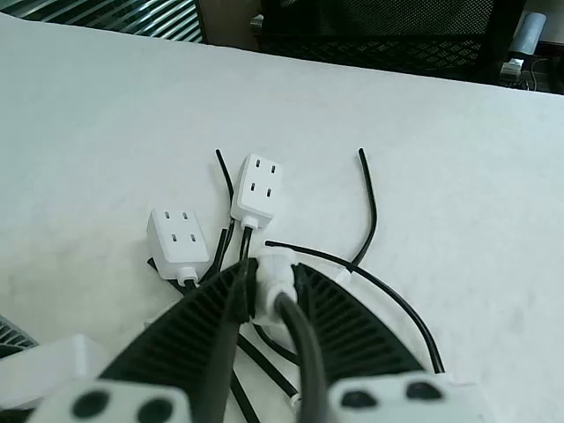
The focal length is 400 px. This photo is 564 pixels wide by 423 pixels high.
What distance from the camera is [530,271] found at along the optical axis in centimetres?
24.5

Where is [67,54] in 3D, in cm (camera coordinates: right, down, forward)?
(-26.1, -18.5, 46.7)

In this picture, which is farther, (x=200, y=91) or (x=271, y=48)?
(x=271, y=48)

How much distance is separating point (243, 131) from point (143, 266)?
15.3 centimetres

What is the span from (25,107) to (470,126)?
0.420 metres

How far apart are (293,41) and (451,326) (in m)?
0.708

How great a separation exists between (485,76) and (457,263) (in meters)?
0.538

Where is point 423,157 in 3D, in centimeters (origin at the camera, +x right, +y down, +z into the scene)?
(10.7, -4.4, 32.0)

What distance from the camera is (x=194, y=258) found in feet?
0.760

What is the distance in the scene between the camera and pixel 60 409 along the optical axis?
2.69 inches

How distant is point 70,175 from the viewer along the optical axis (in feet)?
1.047

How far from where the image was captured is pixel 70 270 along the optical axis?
0.842ft

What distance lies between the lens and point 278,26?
807 millimetres

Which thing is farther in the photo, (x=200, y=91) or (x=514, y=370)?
(x=200, y=91)

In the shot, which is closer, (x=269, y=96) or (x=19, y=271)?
(x=19, y=271)

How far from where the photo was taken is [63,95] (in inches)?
15.91

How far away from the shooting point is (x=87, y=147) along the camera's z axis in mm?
344
